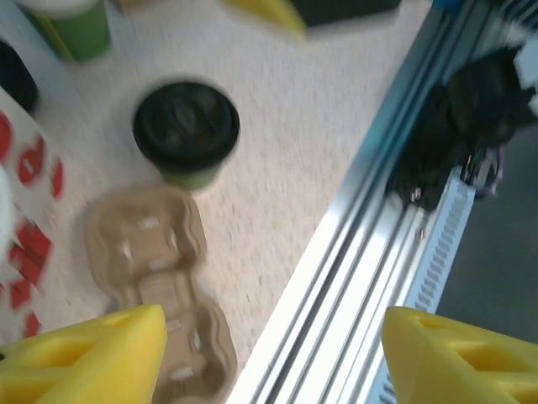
Question: With image rows numbered from the top starting at zero, is the row number of the brown pulp cup carrier near (155, 278) smaller than that of the takeout coffee near (187, 126)? Format: JSON
Answer: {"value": "no"}

Question: Suppose a fan blew on the brown pulp cup carrier near (155, 278) from the side that faces away from the centre of the picture. Which way would it get pushed, right or left? Format: JSON
Answer: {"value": "right"}

